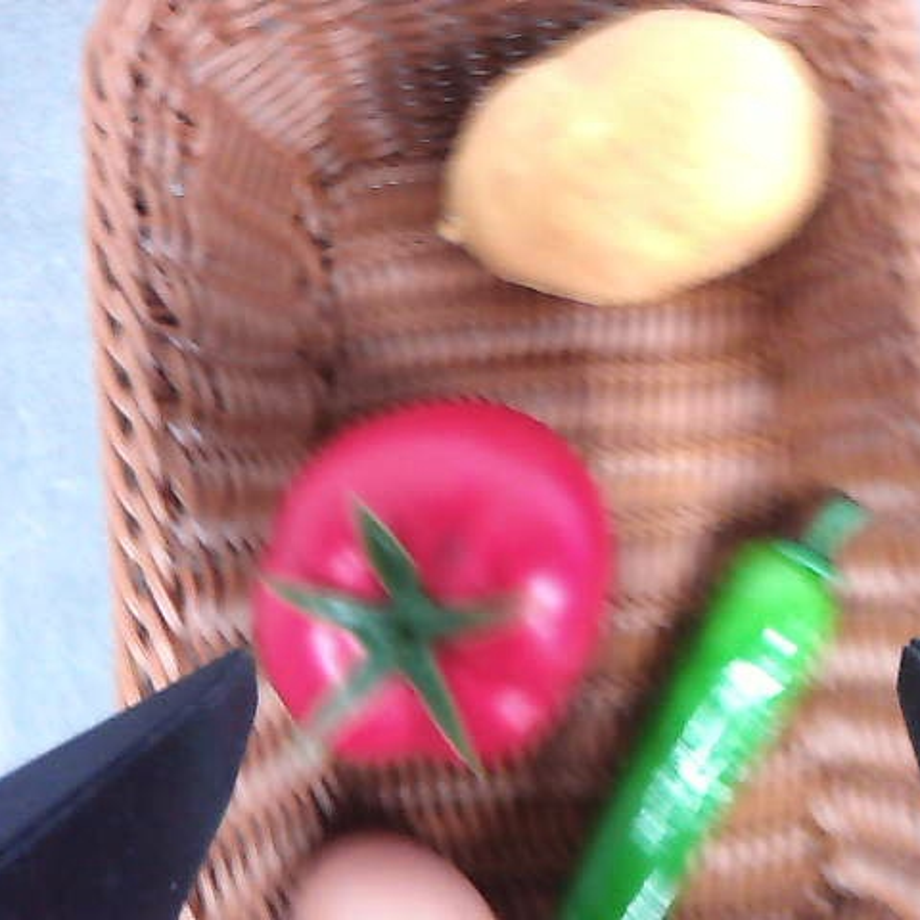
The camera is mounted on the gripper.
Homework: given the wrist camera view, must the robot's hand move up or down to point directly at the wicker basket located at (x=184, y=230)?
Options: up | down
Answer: up
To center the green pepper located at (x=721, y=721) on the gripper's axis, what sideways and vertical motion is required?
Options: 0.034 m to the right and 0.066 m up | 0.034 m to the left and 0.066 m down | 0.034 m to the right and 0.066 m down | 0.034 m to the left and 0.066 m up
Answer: 0.034 m to the right and 0.066 m down
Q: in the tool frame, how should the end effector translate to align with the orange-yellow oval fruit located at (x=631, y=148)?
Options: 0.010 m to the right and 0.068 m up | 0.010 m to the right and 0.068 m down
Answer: 0.010 m to the right and 0.068 m up
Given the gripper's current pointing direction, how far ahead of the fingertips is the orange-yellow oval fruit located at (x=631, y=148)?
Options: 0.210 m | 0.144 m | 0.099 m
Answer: 0.099 m
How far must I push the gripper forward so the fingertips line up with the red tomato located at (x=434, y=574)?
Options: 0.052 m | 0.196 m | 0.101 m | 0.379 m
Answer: 0.052 m
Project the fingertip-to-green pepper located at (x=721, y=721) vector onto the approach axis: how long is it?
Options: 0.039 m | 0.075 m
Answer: 0.075 m
